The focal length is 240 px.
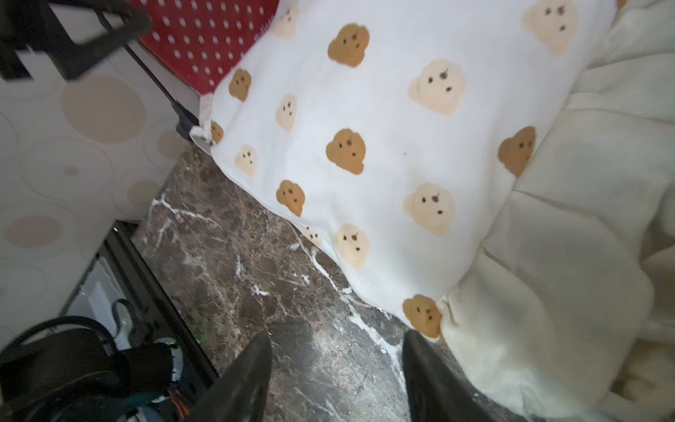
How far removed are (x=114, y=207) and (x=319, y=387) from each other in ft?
1.650

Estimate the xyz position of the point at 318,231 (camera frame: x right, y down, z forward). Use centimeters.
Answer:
(-1.7, 2.1, 24.5)

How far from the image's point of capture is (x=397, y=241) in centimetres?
20.2

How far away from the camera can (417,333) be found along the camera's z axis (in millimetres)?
90

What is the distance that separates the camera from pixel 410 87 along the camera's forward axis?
0.183m

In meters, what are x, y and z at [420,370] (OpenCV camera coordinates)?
(0.028, 0.048, 0.076)

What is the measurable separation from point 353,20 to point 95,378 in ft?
1.292

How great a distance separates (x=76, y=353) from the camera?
0.233 m

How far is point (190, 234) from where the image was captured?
0.385m

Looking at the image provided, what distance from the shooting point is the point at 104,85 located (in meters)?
0.379

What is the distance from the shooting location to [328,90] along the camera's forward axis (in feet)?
0.712

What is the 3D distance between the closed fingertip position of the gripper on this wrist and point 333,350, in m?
0.182

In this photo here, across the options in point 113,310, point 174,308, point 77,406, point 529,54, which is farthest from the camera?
point 113,310

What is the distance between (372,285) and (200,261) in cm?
28.1

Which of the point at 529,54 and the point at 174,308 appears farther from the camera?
the point at 174,308

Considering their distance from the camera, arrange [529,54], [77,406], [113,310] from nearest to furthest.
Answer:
[529,54]
[77,406]
[113,310]

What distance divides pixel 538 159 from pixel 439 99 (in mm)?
92

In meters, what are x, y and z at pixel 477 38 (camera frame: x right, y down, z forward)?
(0.101, -0.114, 0.167)

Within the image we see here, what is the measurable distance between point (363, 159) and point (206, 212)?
0.295m

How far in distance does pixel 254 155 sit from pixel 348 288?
0.567ft

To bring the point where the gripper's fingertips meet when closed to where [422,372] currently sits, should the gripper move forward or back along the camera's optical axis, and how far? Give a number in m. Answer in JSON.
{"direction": "back", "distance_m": 0.021}

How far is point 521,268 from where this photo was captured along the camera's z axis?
0.185 meters

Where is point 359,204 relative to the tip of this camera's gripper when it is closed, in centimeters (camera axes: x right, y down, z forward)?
(2.2, -5.5, 11.8)

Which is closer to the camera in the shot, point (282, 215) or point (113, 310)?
point (282, 215)

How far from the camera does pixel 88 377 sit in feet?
0.730

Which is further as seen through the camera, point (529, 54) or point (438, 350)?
point (438, 350)

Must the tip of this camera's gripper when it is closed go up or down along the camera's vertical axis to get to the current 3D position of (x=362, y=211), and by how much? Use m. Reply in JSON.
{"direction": "up", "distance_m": 0.049}
